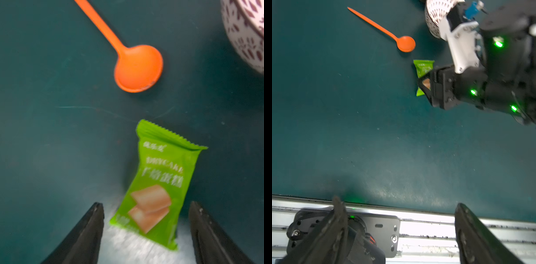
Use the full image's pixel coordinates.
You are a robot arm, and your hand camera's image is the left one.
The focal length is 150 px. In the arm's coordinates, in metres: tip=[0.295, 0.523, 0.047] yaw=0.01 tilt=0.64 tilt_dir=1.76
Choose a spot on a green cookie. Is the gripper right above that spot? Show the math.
Green cookie: pixel (158, 182)
Where the gripper would land: (142, 211)
Offset right in the picture ≈ 0.010 m
Offset up in the picture ≈ 0.017 m
Picture right, in the arm's axes = (cos(yaw), sin(yaw)) = (cos(0.01), sin(0.01)) = (1.000, 0.010)
Picture up, in the arm's axes = (-sin(yaw), cos(yaw)) = (-0.010, 1.000)
Move = offset right × picture right + offset up × picture up = 0.010 × (1.000, 0.010) + 0.017 × (-0.010, 1.000) = (0.010, 0.017) m
Goal = tip + move = (0.295, 0.523) + (0.010, 0.017) = (0.305, 0.540) m
Distance to move = √(0.010² + 0.017²) = 0.01972 m
Lined up (within 0.02 m)? 0.01972 < 0.02, so yes
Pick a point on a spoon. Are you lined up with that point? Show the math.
Spoon: pixel (137, 68)
Where the gripper would land: (142, 211)
Offset right in the picture ≈ -0.006 m
Offset up in the picture ≈ 0.104 m
Picture right, in the arm's axes = (cos(yaw), sin(yaw)) = (cos(0.01), sin(0.01)) = (1.000, 0.010)
Picture up, in the arm's axes = (-sin(yaw), cos(yaw)) = (-0.010, 1.000)
Move = offset right × picture right + offset up × picture up = -0.006 × (1.000, 0.010) + 0.104 × (-0.010, 1.000) = (-0.007, 0.104) m
Goal = tip + move = (0.295, 0.523) + (-0.007, 0.104) = (0.288, 0.627) m
Distance to move = √((-0.007)² + 0.104²) = 0.104 m
Lined up (within 0.02 m)? 0.104 ≥ 0.02, so no
